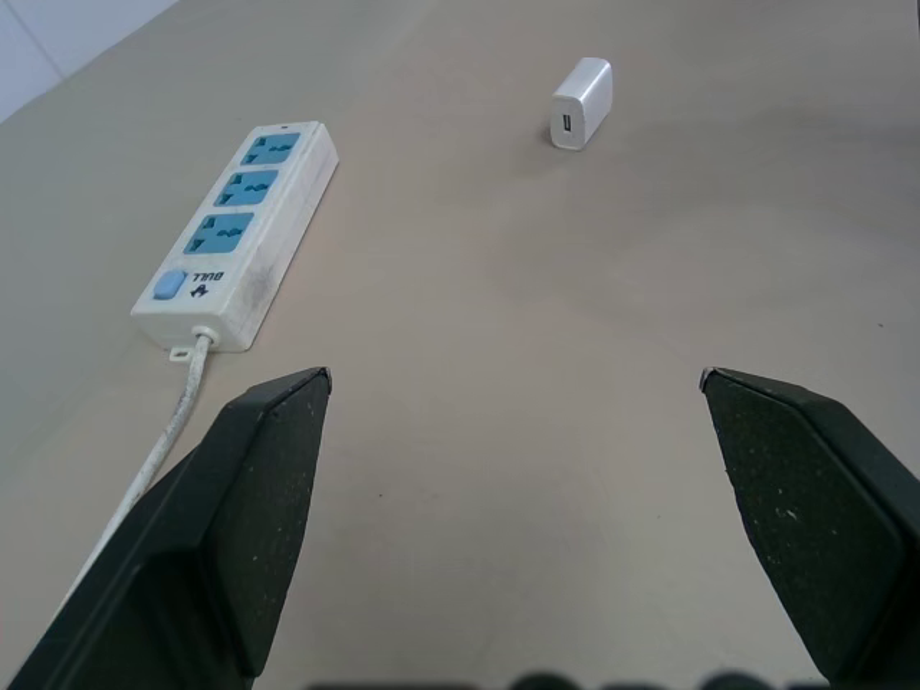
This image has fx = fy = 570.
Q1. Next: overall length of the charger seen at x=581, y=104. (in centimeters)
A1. 6 cm

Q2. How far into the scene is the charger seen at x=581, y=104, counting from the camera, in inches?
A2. 13 in

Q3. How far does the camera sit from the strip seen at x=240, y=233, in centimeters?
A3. 30 cm

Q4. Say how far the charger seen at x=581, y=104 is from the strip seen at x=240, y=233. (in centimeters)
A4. 20 cm

